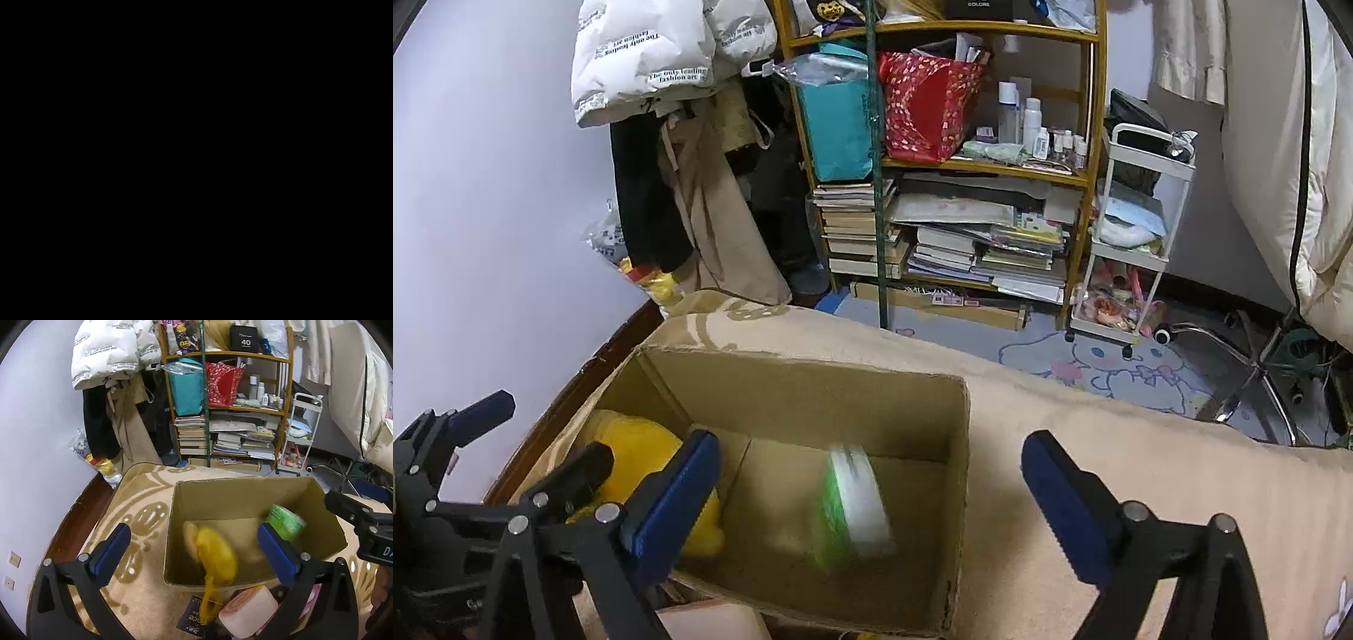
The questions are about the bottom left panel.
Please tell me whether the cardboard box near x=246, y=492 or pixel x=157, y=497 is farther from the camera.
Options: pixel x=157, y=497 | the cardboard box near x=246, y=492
pixel x=157, y=497

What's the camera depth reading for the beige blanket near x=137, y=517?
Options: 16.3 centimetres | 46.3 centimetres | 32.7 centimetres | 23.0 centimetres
32.7 centimetres

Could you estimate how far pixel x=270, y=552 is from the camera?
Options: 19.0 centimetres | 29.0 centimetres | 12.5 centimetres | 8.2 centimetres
8.2 centimetres

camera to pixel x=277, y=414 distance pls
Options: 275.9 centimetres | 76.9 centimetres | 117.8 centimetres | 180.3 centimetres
76.9 centimetres

